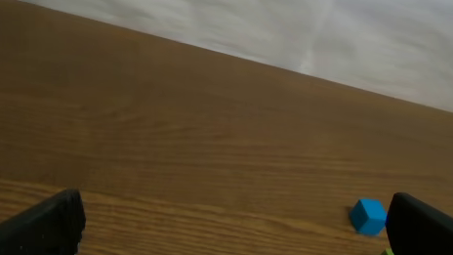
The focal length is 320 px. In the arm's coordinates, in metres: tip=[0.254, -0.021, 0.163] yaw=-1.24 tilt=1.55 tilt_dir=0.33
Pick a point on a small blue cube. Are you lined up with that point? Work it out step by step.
Small blue cube: at (367, 215)
Spot straight below the gripper: below the image
Offset right in the image ≈ 0.186 m
Offset up in the image ≈ 0.177 m
Image right, in the arm's axes = (cos(yaw), sin(yaw)) = (cos(-1.24), sin(-1.24)) = (0.325, -0.946)
Image up, in the arm's axes = (-sin(yaw), cos(yaw)) = (0.946, 0.325)
Move = offset right * image right + offset up * image up = 0.186 * (0.325, -0.946) + 0.177 * (0.946, 0.325) = (0.228, -0.118) m
Goal = tip + move = (0.254, -0.021) + (0.228, -0.118) = (0.482, -0.139) m
Distance to move = sqrt(0.228^2 + (-0.118)^2) = 0.257 m
Lined up (within 0.02 m)? 0.257 >= 0.02, so no
